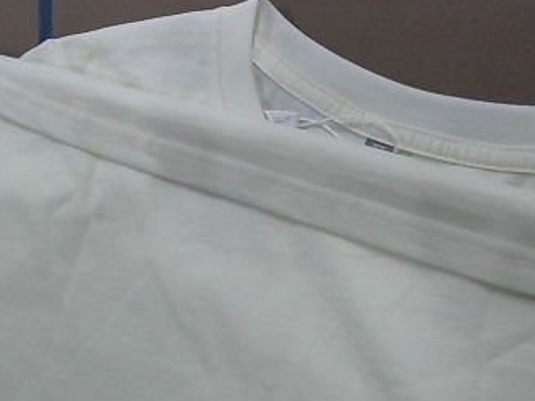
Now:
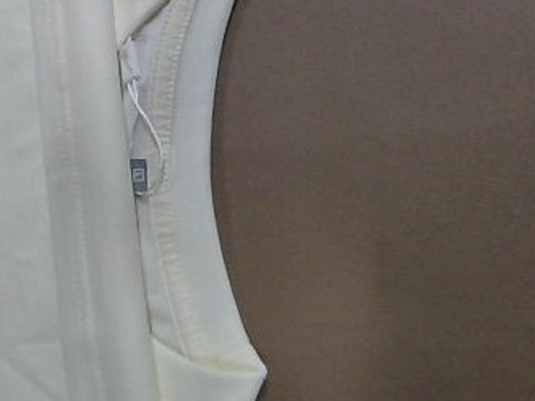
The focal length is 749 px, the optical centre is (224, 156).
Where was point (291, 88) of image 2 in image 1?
out of view
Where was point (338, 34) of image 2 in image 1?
out of view
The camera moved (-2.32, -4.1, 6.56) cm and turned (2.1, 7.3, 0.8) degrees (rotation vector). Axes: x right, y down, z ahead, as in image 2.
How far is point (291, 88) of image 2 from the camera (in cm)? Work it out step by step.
In image 1: out of view, so can't triangulate
Estimated depth ≈ 30.2 cm
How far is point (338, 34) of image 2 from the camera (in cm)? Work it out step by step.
In image 1: out of view, so can't triangulate
Estimated depth ≈ 29.9 cm
